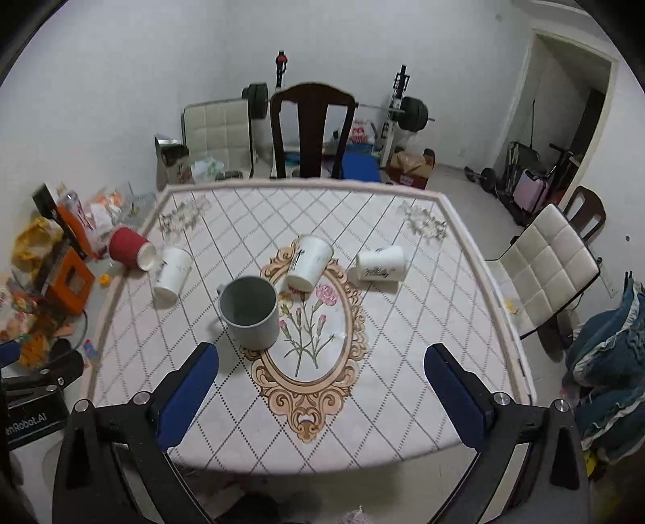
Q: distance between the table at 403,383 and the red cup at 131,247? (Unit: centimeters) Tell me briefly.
Somewhere around 60.1 cm.
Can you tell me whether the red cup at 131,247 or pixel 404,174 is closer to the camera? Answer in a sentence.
The red cup at 131,247 is closer to the camera.
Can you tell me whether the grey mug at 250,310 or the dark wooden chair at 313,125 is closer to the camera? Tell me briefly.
Going with the grey mug.
